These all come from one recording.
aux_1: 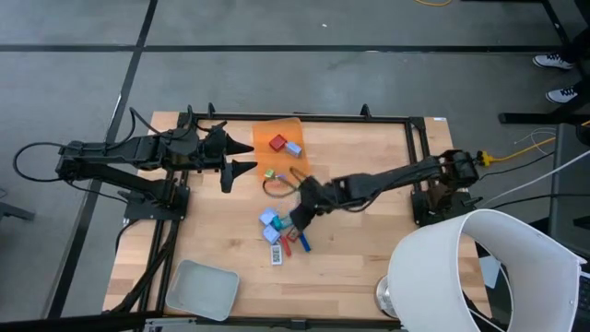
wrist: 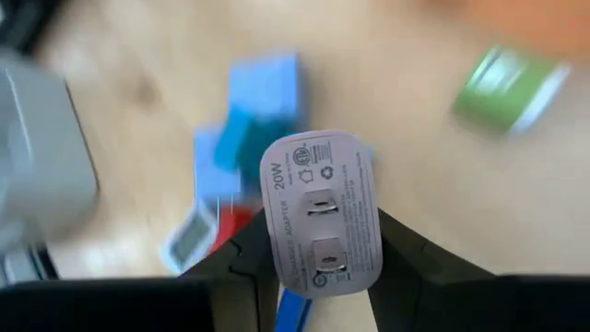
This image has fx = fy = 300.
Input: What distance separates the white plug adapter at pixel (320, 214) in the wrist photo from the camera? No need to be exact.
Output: roughly 0.07 metres
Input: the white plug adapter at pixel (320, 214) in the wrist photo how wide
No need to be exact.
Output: roughly 0.03 metres
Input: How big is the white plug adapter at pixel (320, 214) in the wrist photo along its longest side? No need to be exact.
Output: roughly 0.04 metres
